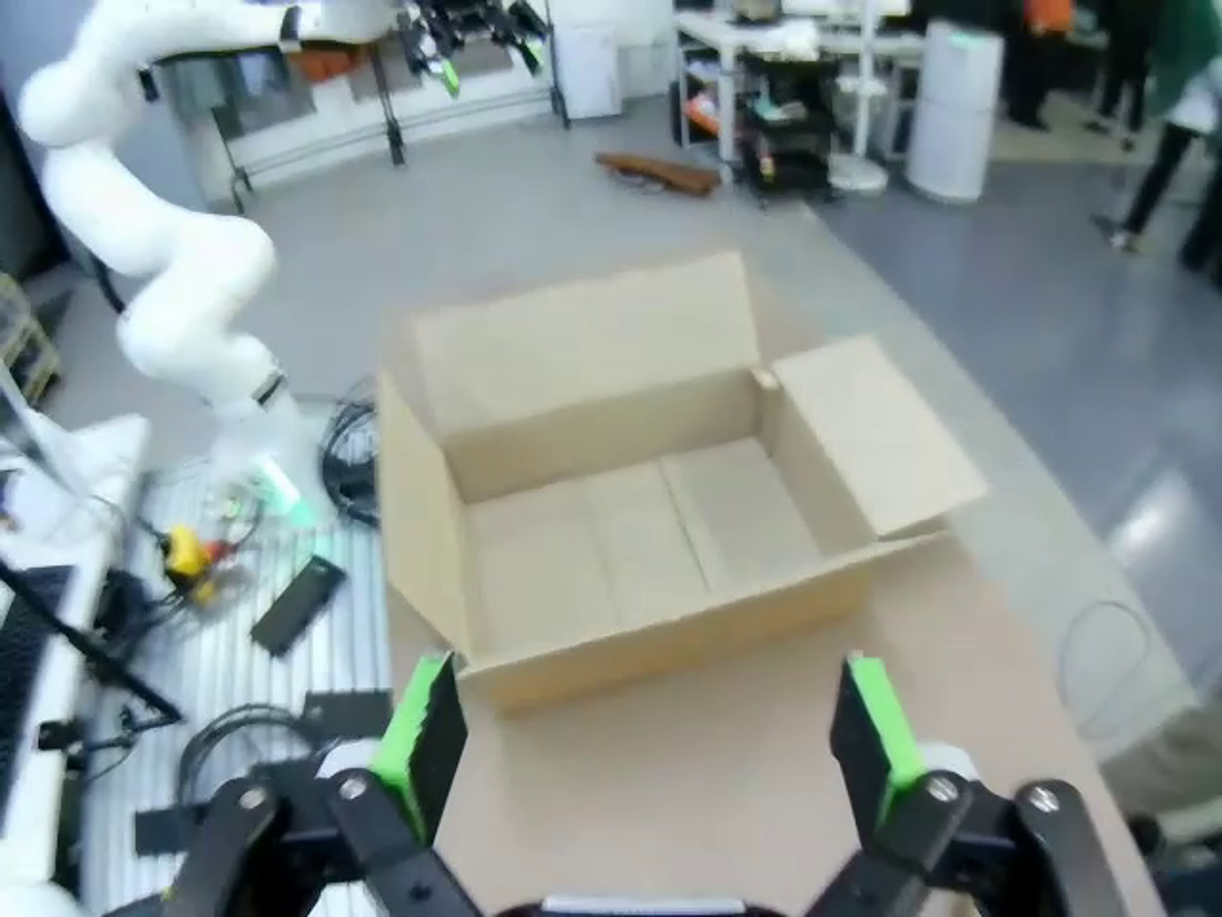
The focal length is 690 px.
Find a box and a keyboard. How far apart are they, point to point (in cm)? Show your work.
Box: at (638, 482), depth ≈ 75.3 cm
Keyboard: at (23, 635), depth ≈ 73.1 cm
Difference across the image ≈ 92.8 cm
Depth difference = 75.3 - 73.1 = 2.2 cm
Straight-line distance = √(difference across the image² + depth difference²) = √(92.8² + 2.2²) = 92.8 cm
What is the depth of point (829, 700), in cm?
57.0
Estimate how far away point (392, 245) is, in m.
2.792
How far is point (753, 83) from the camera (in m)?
2.673
